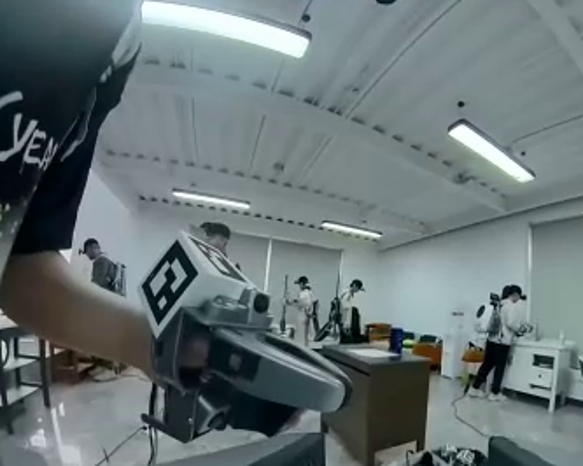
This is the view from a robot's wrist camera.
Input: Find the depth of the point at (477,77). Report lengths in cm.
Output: 190.8 cm
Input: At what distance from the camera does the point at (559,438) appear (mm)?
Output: 1038 mm
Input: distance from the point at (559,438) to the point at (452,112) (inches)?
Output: 137.6 in
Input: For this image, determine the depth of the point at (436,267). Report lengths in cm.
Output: 490.6 cm
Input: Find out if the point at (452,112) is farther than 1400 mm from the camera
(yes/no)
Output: Yes
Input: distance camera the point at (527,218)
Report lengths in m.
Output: 3.216 m
